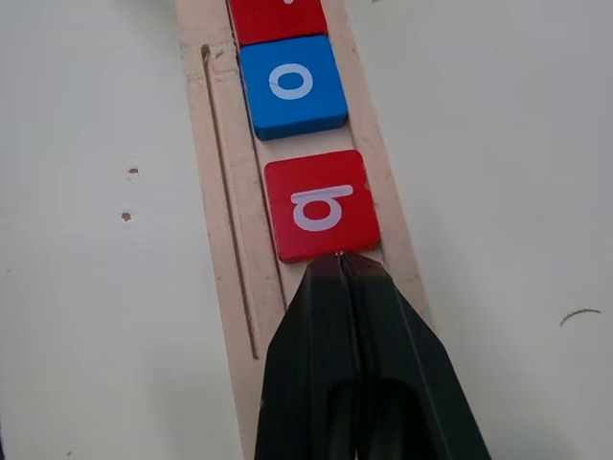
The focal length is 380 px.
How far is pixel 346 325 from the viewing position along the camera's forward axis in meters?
0.07

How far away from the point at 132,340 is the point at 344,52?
0.383 ft

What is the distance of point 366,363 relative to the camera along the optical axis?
0.06m

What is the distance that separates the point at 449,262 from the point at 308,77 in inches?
3.06

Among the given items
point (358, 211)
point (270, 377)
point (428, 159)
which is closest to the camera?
point (270, 377)

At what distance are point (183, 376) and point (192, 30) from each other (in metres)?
0.11

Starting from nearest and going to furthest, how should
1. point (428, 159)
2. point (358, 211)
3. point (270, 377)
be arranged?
point (270, 377), point (358, 211), point (428, 159)

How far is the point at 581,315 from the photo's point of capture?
0.412ft

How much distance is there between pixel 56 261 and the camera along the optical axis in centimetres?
12.5

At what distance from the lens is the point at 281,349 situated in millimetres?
65

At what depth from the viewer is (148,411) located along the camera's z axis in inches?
4.57

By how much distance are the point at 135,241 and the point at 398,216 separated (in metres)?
0.09

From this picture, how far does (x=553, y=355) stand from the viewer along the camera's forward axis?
123 mm

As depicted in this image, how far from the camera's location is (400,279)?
10.4 cm

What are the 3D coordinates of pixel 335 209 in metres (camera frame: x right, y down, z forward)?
(0.009, -0.006, 0.104)

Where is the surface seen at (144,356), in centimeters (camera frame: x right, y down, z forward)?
(-5.0, 4.1, 11.9)

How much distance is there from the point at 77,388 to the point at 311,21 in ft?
0.47

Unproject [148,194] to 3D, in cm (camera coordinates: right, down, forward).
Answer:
(-5.3, -1.2, 13.1)

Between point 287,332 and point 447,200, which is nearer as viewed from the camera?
point 287,332

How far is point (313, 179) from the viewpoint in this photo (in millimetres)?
104

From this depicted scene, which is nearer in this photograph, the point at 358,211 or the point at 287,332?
the point at 287,332
